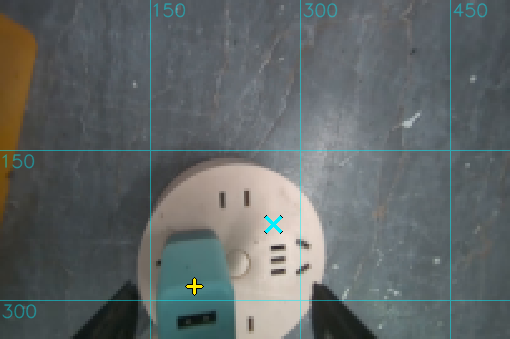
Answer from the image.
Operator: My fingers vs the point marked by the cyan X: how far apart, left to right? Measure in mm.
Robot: 27 mm right
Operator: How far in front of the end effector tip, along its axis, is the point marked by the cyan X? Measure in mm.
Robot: 36 mm
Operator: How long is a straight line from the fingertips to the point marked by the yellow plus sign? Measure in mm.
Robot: 21 mm
